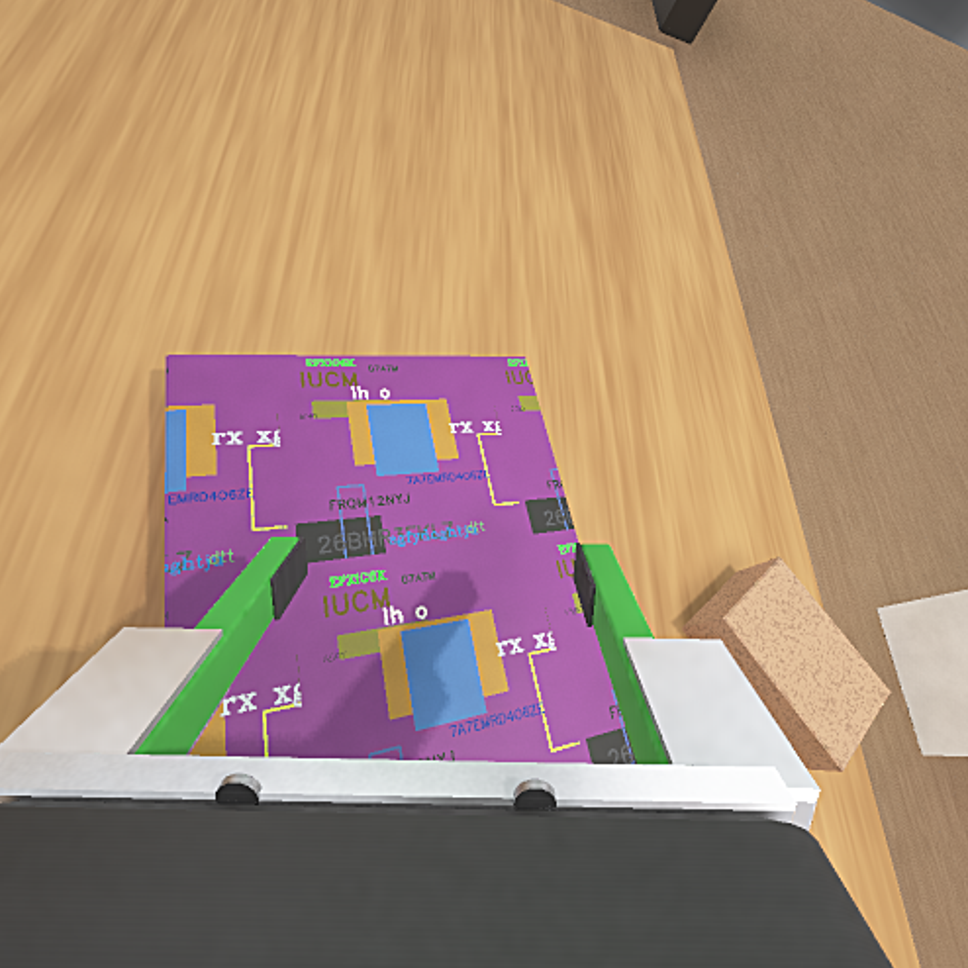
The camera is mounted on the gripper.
### The gripper should point straight at the box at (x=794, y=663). How far must it move in each in-plane direction? A rough figure will do. Say it as you would aloud.
right five inches and down three inches

### What two moves in the plane normal to the approach direction would put the TCP in line with the point at (x=18, y=604)? A rough figure will do. Say it as you would aloud.
left five inches and down one inch

### In the end effector's frame, what's the up/down move from the current aim to the point at (x=441, y=10)? A rough figure will do. Say it as you would aloud.
up ten inches

### How far are the gripper fingertips from the book? A rough figure will do. Say it as you would aloud.
two inches

### how much to move the arm left or right and up or down so it lines up with the point at (x=220, y=388)
A rough figure will do. Say it as you would aloud.
left three inches and up one inch

### Along the gripper's axis, how far is the box ahead of the jaws? A rough figure will do. Say it as you would aloud.
two inches

